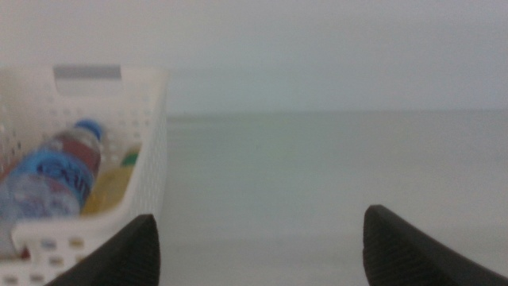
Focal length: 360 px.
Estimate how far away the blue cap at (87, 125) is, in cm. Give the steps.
Actual size ≈ 3.1 cm
Edges: (79, 120), (101, 133)
Size in pixels = √((101 - 79)² + (133 - 120)²) = 26 px
Distance from the camera = focal length · actual size / size in pixels = 360 · 3.1 / 26 = 42.9 cm
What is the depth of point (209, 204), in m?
0.45
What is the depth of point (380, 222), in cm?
10.6
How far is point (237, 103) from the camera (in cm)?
65.1
